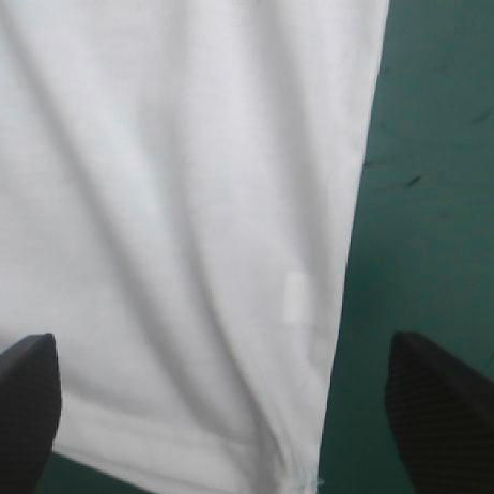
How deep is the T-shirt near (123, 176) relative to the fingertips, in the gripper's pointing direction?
Around 10.9 centimetres to go.
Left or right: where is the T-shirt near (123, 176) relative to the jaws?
left
